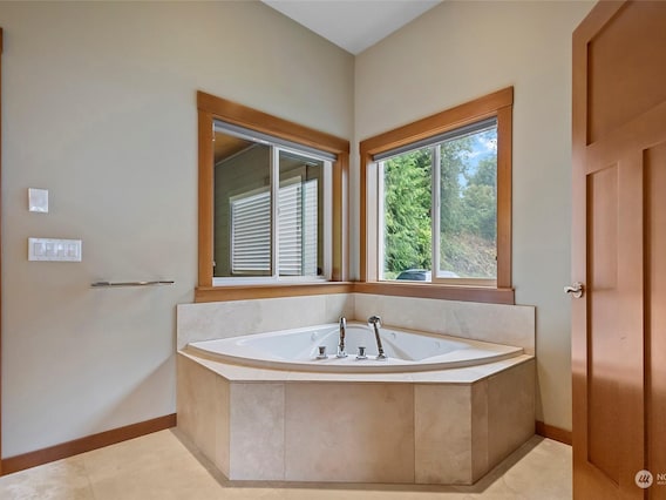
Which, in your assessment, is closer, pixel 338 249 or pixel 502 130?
pixel 502 130

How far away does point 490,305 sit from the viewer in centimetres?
224

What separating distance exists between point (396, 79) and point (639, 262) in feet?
7.81

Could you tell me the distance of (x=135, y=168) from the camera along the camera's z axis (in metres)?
2.09

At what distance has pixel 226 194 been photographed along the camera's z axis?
307 centimetres

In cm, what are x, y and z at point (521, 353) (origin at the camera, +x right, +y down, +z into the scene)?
(111, 61, 204)

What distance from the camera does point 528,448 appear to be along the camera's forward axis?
1.85 metres

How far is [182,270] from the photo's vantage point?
2255 mm

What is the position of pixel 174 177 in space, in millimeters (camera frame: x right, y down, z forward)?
(-980, -447, 2236)

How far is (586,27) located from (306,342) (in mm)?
2337

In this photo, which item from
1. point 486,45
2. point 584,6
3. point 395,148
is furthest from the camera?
point 395,148

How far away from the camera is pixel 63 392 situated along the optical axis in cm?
184

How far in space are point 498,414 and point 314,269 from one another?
74.8 inches

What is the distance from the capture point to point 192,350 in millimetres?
2169

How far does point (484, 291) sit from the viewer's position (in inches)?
89.2

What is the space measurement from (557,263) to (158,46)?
105 inches

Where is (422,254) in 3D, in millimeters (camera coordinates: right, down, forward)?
(720, 33, 2803)

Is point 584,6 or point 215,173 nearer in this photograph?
point 584,6

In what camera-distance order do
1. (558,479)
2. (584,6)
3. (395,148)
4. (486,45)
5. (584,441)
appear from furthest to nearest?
(395,148), (486,45), (584,6), (558,479), (584,441)

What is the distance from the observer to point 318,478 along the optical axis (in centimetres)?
157

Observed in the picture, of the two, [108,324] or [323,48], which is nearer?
[108,324]

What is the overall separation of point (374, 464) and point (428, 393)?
39cm

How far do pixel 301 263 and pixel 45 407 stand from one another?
6.22ft
